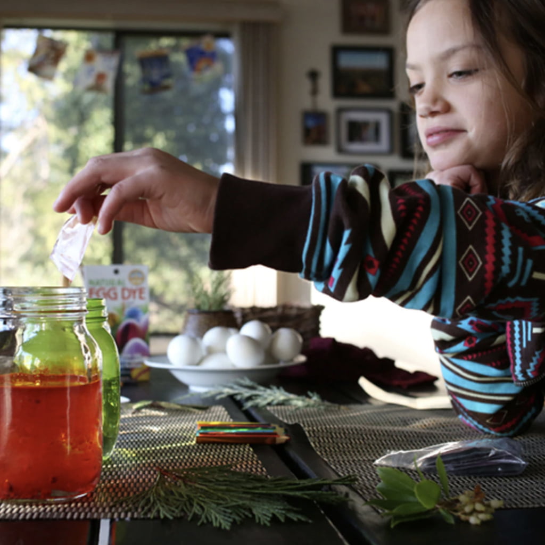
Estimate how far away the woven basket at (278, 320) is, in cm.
136.2
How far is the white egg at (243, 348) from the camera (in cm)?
109.2
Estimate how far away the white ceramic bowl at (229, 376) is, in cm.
108.2
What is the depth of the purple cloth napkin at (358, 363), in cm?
121.3
